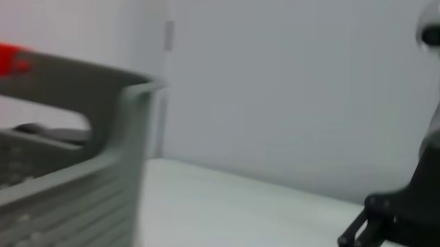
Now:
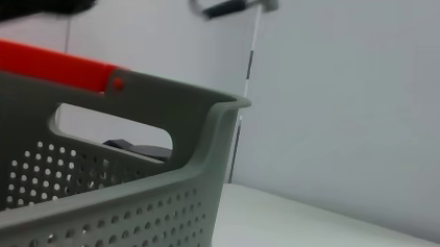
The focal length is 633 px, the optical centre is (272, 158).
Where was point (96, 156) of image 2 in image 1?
[6, 144]
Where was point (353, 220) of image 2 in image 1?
[284, 186]
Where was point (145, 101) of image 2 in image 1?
[55, 83]
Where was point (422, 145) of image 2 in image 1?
[347, 107]
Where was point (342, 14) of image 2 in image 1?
out of view
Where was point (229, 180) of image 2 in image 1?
[158, 155]
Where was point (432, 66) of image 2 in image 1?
[352, 27]
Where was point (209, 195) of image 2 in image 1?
[130, 180]
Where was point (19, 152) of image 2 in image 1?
out of view
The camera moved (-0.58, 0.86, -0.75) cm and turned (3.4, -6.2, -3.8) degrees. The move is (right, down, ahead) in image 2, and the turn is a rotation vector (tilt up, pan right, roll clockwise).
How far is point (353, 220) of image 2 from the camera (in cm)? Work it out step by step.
In image 1: (284, 186)
Lens distortion: small
With the camera's turn undone = (284, 186) rotated by (-3.4, 6.2, 3.8) degrees = (350, 227)
Disparity in y = 227 − 220 = 7 px, too small to triangulate
Estimated depth ≈ 92.3 cm
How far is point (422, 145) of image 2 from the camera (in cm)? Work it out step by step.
In image 1: (347, 107)
Lens distortion: small
With the camera's turn undone = (347, 107) rotated by (-3.4, 6.2, 3.8) degrees = (419, 152)
Disparity in y = 152 − 145 = 7 px, too small to triangulate
Estimated depth ≈ 90.1 cm
